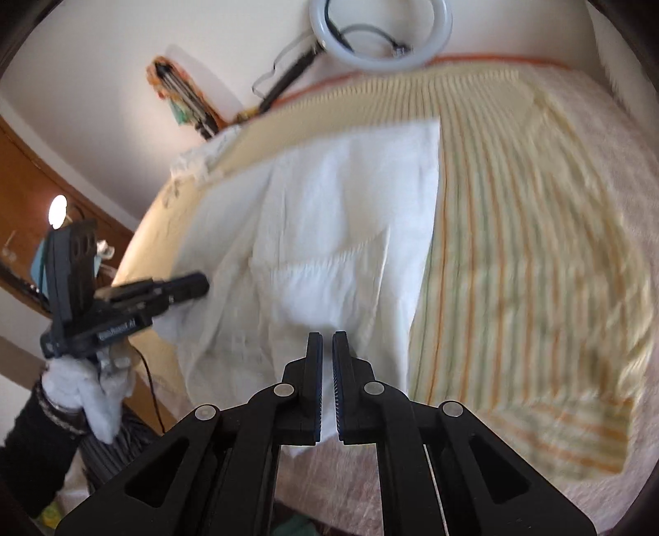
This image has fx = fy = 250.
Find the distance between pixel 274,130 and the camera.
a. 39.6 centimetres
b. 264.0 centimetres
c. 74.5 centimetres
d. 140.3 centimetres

a

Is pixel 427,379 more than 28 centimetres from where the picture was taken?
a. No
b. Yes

a

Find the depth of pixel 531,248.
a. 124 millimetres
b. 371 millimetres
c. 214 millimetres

a

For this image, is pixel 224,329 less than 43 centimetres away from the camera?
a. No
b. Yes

b

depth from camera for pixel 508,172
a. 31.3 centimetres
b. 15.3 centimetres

b

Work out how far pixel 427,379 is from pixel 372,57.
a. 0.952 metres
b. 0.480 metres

b

